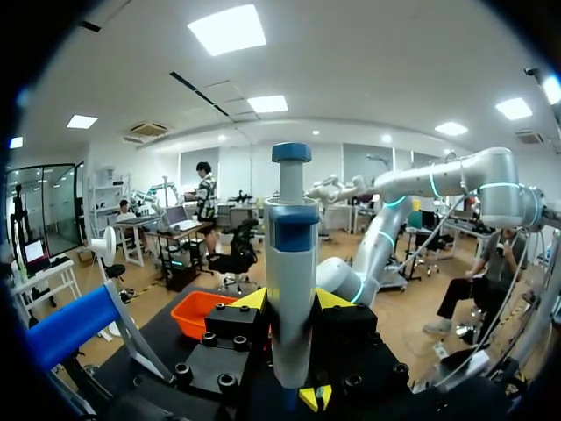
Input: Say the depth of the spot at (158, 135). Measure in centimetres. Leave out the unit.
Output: 323.9
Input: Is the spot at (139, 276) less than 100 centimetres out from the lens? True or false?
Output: False.
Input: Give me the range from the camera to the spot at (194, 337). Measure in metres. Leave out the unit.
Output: 0.424
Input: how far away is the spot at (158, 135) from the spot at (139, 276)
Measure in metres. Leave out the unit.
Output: 3.202
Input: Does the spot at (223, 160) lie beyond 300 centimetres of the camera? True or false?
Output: True.
